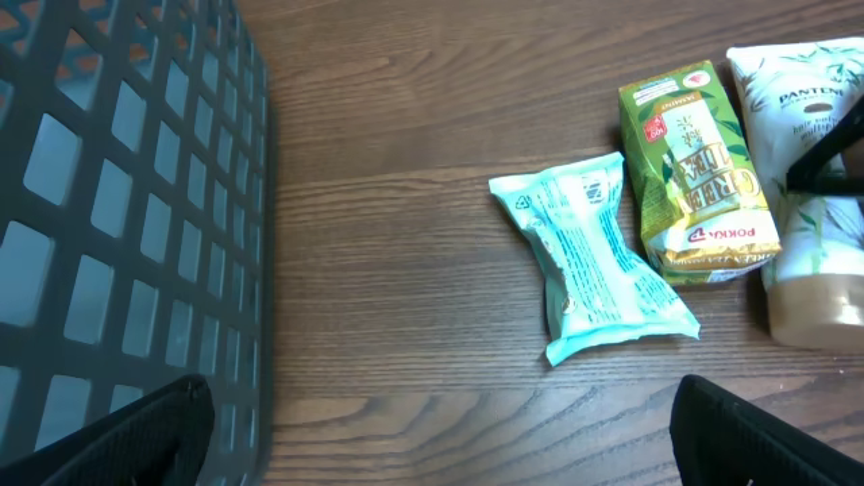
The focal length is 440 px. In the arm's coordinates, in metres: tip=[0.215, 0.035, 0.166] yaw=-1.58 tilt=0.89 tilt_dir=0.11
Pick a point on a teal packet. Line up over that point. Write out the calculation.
Teal packet: at (613, 304)
Where the gripper would land: (475, 427)
Gap right in the picture ≈ 0.079 m
Gap up in the picture ≈ 0.061 m
Picture right, in the arm's axes = (cos(yaw), sin(yaw)) = (cos(-1.58), sin(-1.58)) = (-0.009, -1.000)
Picture up, in the arm's axes = (-sin(yaw), cos(yaw)) = (1.000, -0.009)
Move = gap right × picture right + gap up × picture up = 0.079 × (-0.009, -1.000) + 0.061 × (1.000, -0.009) = (0.060, -0.080) m
Target = tip + move = (0.215, 0.035) + (0.060, -0.080) = (0.275, -0.045) m
Length of the move = √(0.060² + (-0.080)²) = 0.100 m
Lined up before moving (within 0.02 m)? 0.100 ≥ 0.02, so no
